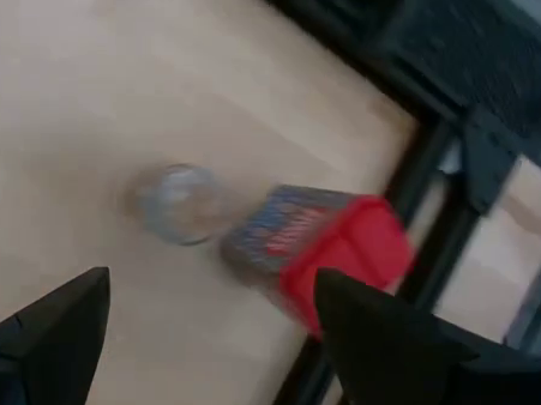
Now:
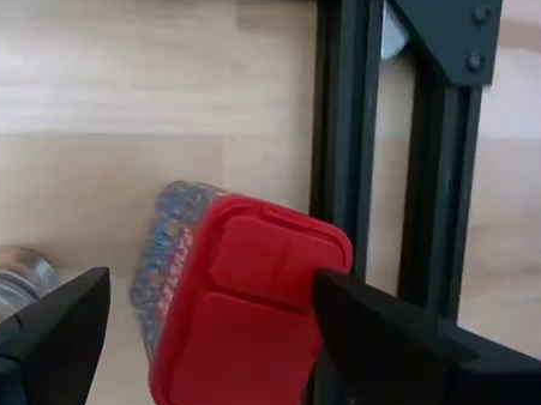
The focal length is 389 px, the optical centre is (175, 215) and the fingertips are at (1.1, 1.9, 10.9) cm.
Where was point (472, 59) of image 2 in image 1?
[486, 198]
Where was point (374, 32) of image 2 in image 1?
[445, 154]
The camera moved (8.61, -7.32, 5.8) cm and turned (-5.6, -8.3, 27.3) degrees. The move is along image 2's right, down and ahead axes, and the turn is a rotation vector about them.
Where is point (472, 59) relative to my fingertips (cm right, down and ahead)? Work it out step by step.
Same point in image 1: (486, 198)
Lens distortion: small
Corrected for the turn = (486, 198) rotated by (5.6, 8.3, -27.3) degrees = (539, -24)
Disparity in y = -24 - 59 = -83 px
Pixels from centre = -24 - 215 = -239 px
Depth = (focal length * move down - pixels from centre * move ahead) / disparity = (389 * (-7.32) - (-239) * 5.8) / (-83) = (-2847.48 - (-1386.2)) / (-83) = -1461.28 / (-83) = 17.6 cm
Right of the camera: about 13.6 cm
Down from the camera: about -7.2 cm
From the fingertips = (right, down, depth) - fingertips = (13.6, -7.2, 17.6) - (1.1, 1.9, 10.9) = (12.5, -9.1, 6.7) cm
Between the fingers? no
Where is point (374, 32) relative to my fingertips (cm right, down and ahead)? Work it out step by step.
Same point in image 1: (445, 154)
Lens distortion: small
Corrected for the turn = (445, 154) rotated by (5.6, 8.3, -27.3) degrees = (469, -45)
Disparity in x = 469 - 374 = 95 px
Pixels from centre = 469 - 175 = 294 px
Depth = (focal length * move right - pixels from centre * move ahead) / disparity = (389 * 8.61 - 294 * 5.8) / 95 = (3349.29 - 1705.2) / 95 = 1644.09 / 95 = 17.3 cm
Right of the camera: about 9.0 cm
Down from the camera: about -8.2 cm
From the fingertips = (right, down, depth) - fingertips = (9.0, -8.2, 17.3) - (1.1, 1.9, 10.9) = (7.9, -10.1, 6.4) cm
Between the fingers? no
